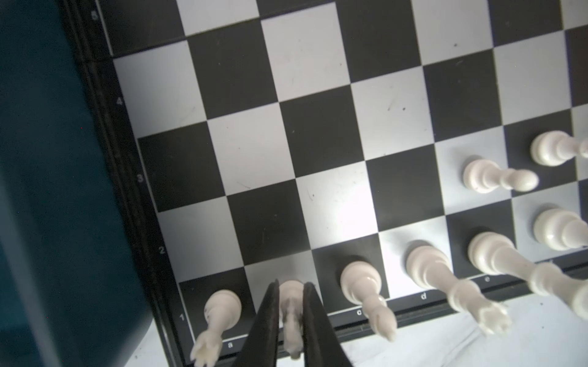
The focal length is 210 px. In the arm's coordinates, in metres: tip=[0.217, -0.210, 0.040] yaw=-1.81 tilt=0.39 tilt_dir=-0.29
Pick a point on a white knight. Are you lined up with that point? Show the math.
White knight: at (290, 305)
Where the gripper would land: (289, 297)
Offset right in the picture ≈ 0.001 m
Offset up in the picture ≈ -0.003 m
Picture right, in the arm's axes = (cos(yaw), sin(yaw)) = (cos(-1.81), sin(-1.81)) = (-0.237, -0.972)
Picture up, in the arm's axes = (-sin(yaw), cos(yaw)) = (0.972, -0.237)
Move = offset right × picture right + offset up × picture up = 0.001 × (-0.237, -0.972) + (-0.003) × (0.972, -0.237) = (-0.003, 0.000) m
Goal = tip + move = (0.217, -0.210) + (-0.003, 0.000) = (0.214, -0.210) m
Distance to move = √((-0.003)² + 0.000²) = 0.003 m
Lined up (within 0.02 m)? 0.003 < 0.02, so yes
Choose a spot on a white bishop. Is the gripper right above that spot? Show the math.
White bishop: at (362, 283)
Where the gripper would land: (289, 297)
Offset right in the picture ≈ 0.035 m
Offset up in the picture ≈ 0.004 m
Picture right, in the arm's axes = (cos(yaw), sin(yaw)) = (cos(-1.81), sin(-1.81)) = (-0.237, -0.972)
Picture up, in the arm's axes = (-sin(yaw), cos(yaw)) = (0.972, -0.237)
Move = offset right × picture right + offset up × picture up = 0.035 × (-0.237, -0.972) + 0.004 × (0.972, -0.237) = (-0.004, -0.035) m
Goal = tip + move = (0.217, -0.210) + (-0.004, -0.035) = (0.213, -0.245) m
Distance to move = √((-0.004)² + (-0.035)²) = 0.035 m
Lined up (within 0.02 m)? 0.035 ≥ 0.02, so no
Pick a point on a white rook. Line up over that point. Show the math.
White rook: at (223, 306)
Where the gripper would land: (289, 297)
Offset right in the picture ≈ -0.032 m
Offset up in the picture ≈ -0.009 m
Picture right, in the arm's axes = (cos(yaw), sin(yaw)) = (cos(-1.81), sin(-1.81)) = (-0.237, -0.972)
Picture up, in the arm's axes = (-sin(yaw), cos(yaw)) = (0.972, -0.237)
Move = offset right × picture right + offset up × picture up = -0.032 × (-0.237, -0.972) + (-0.009) × (0.972, -0.237) = (-0.001, 0.033) m
Goal = tip + move = (0.217, -0.210) + (-0.001, 0.033) = (0.216, -0.177) m
Distance to move = √((-0.001)² + 0.033²) = 0.033 m
Lined up before moving (within 0.02 m)? 0.033 ≥ 0.02, so no
